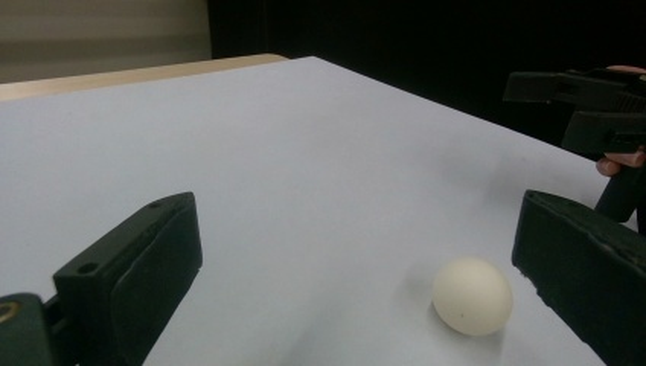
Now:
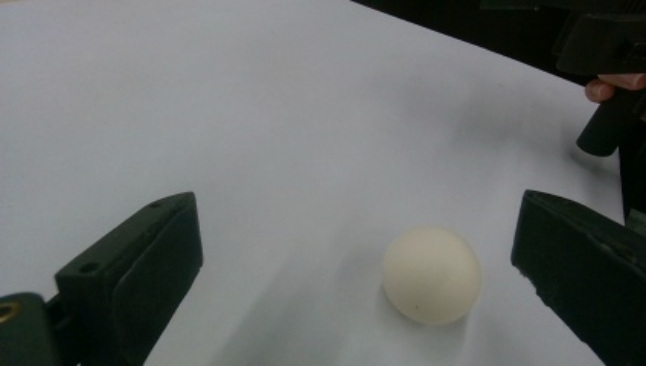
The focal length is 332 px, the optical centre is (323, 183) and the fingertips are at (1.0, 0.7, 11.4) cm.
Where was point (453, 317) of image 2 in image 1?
[491, 330]
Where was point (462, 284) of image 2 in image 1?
[496, 300]
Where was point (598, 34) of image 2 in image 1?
[590, 122]
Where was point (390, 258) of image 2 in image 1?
[438, 279]
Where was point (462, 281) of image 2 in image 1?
[496, 298]
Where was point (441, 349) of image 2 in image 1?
[482, 359]
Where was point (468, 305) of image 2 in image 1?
[502, 321]
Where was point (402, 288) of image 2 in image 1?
[449, 302]
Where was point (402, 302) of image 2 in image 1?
[450, 313]
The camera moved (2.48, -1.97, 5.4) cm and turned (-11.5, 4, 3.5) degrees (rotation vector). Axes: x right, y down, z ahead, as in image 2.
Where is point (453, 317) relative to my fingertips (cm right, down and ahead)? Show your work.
Match in image 1: (491, 330)
Lens distortion: small
With the camera's turn undone = (491, 330) rotated by (11.5, -4, -3.5) degrees = (460, 244)
Disparity in y = 244 − 317 = -73 px
Pixels from centre = 244 − 183 = 61 px
Depth = (focal length × move down − pixels from centre × move ahead) / disparity = (332 × (-1.97) − 61 × 5.4) / (-73) = (-654.04 − 329.4) / (-73) = -983.44 / (-73) = 13.5 cm
Right of the camera = (x − centre x) × depth / focal length = (453 − 323) × 13.5 / 332 = 5.3 cm
Down from the camera = (y − centre y) × depth / focal length = (317 − 183) × 13.5 / 332 = 5.4 cm
Offset = (right, down, depth) − fingertips = (5.3, 5.4, 13.5) − (1.0, 0.7, 11.4) = (4.3, 4.7, 2.1) cm
Is that point where the fingertips would close? no
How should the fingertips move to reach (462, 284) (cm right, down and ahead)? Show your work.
Match in image 1: (496, 300)
Lens distortion: small
With the camera's turn undone = (496, 300) rotated by (11.5, -4, -3.5) degrees = (465, 218)
Disparity in y = 218 − 284 = -66 px
Pixels from centre = 218 − 183 = 35 px
Depth = (focal length × move down − pixels from centre × move ahead) / disparity = (332 × (-1.97) − 35 × 5.4) / (-66) = (-654.04 − 189) / (-66) = -843.04 / (-66) = 12.8 cm
Right of the camera = (x − centre x) × depth / focal length = (462 − 323) × 12.8 / 332 = 5.4 cm
Down from the camera = (y − centre y) × depth / focal length = (284 − 183) × 12.8 / 332 = 3.9 cm
Offset = (right, down, depth) − fingertips = (5.4, 3.9, 12.8) − (1.0, 0.7, 11.4) = (4.4, 3.2, 1.4) cm
Is that point where the fingertips would close? no
